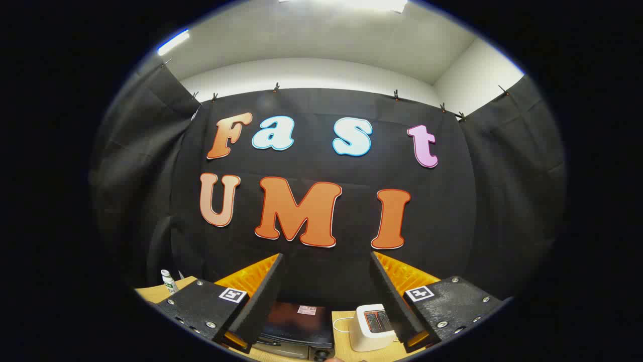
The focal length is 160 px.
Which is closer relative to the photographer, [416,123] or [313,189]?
[313,189]

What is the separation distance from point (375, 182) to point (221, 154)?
825 mm

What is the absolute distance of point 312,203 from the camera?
0.674 m

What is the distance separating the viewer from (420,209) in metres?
0.665

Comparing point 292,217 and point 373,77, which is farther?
point 373,77

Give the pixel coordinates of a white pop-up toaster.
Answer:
(369,329)

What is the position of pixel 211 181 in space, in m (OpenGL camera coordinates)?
(-0.622, 0.039, -0.732)

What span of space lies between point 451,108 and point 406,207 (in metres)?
2.325

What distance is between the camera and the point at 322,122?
79.0 centimetres

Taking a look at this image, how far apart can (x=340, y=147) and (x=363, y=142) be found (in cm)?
12.1

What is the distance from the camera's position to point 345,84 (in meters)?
1.707

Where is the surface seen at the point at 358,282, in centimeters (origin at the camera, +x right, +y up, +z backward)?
(13.4, -45.9, -57.5)

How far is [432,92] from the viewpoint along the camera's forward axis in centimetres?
186.6

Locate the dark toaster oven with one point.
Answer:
(296,324)

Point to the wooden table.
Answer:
(341, 342)

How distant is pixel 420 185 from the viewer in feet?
2.290

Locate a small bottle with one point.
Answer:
(169, 281)

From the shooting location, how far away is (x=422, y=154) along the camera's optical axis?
74.9 centimetres

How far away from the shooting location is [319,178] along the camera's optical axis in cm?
70.8

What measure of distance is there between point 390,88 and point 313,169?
6.743ft

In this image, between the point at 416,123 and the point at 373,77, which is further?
the point at 373,77
